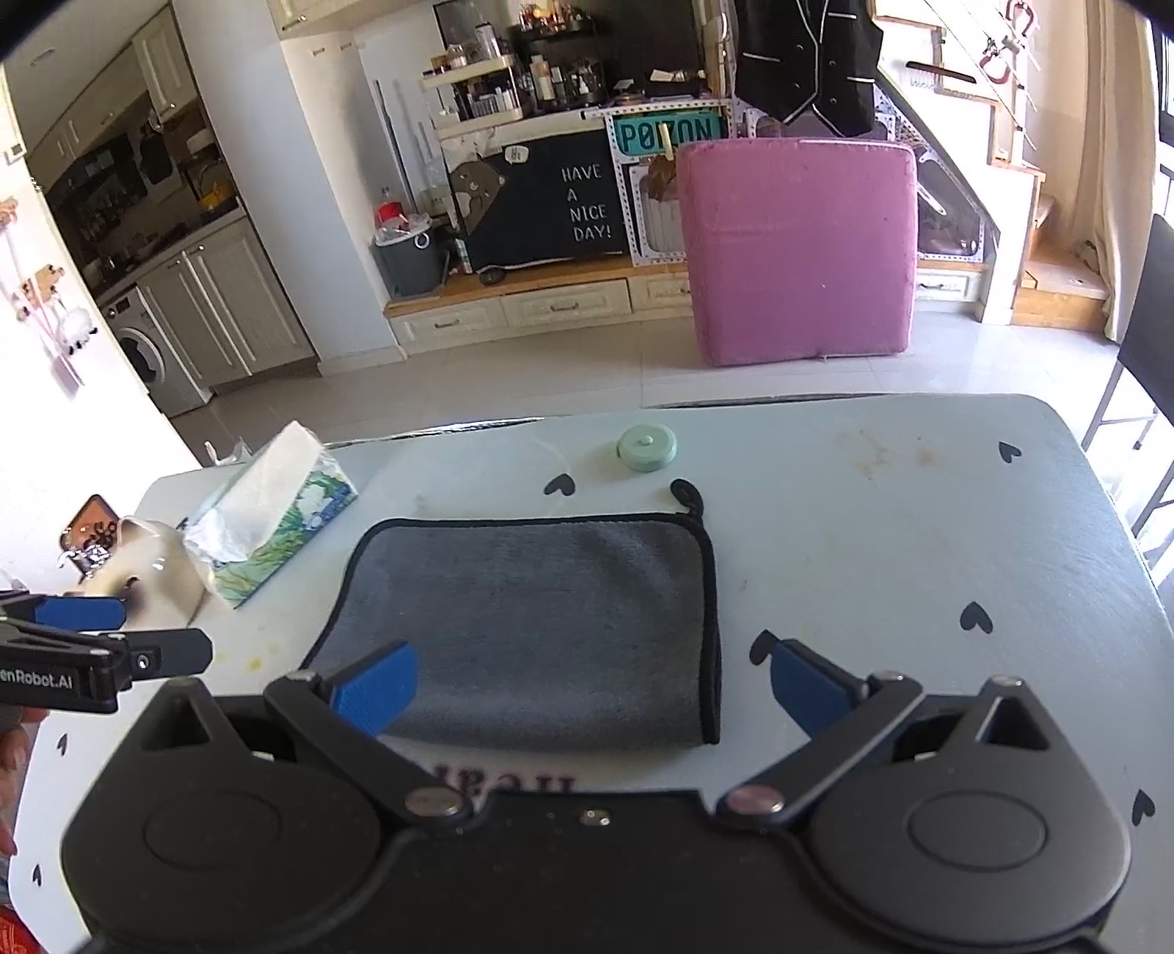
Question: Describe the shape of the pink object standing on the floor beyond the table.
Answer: It is a roughly square block with slightly rounded corners.

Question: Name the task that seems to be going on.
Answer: Probably handling or folding a cloth

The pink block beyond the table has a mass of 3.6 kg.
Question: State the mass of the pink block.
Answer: 3.6 kg

Question: Please work out how wide the round pale-green case near (646, 448) is. Answer in inches. No need to be exact.
Answer: 2

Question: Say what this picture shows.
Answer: A black gripper with blue pads reaches over a pale table holding a grey cloth, a tissue pack and a small round green object, with a living space and kitchen behind.

